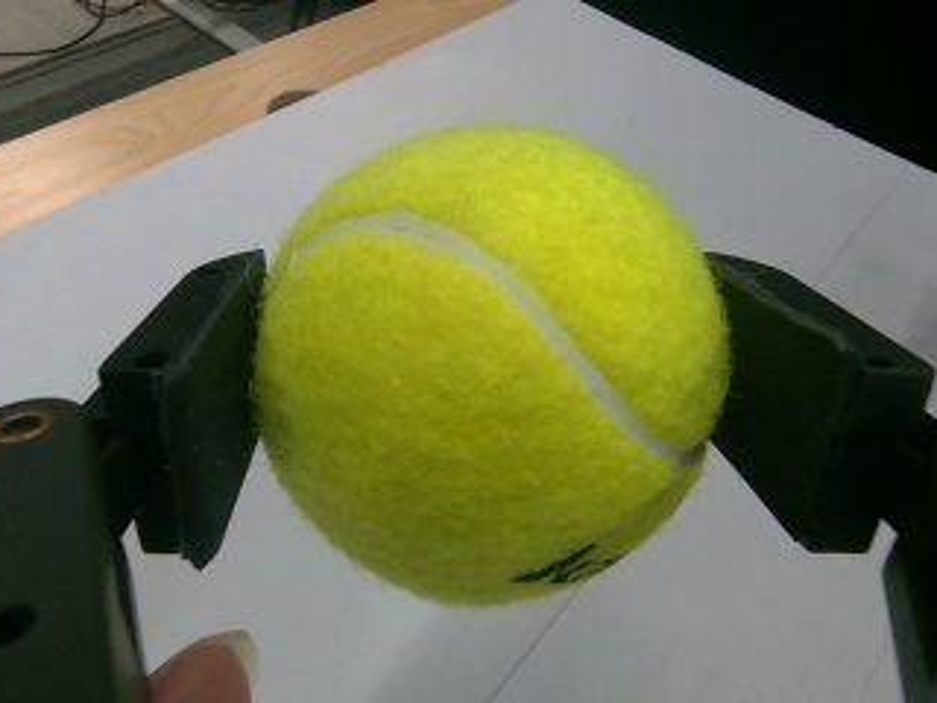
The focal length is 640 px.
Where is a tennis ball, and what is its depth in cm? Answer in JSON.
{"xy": [493, 355], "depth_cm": 7.5}
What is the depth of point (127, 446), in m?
0.08
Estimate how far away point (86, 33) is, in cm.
166.4
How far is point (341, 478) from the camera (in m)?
0.09
